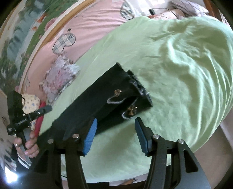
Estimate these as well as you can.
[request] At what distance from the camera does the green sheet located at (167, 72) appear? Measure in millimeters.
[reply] 132 mm
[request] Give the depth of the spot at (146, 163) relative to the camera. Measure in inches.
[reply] 3.4 in
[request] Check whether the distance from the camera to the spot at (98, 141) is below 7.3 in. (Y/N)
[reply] Y
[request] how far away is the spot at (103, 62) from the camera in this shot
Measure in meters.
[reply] 0.373 m
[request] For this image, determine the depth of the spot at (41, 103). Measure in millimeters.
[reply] 722 mm
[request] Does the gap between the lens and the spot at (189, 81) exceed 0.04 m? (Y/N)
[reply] Y
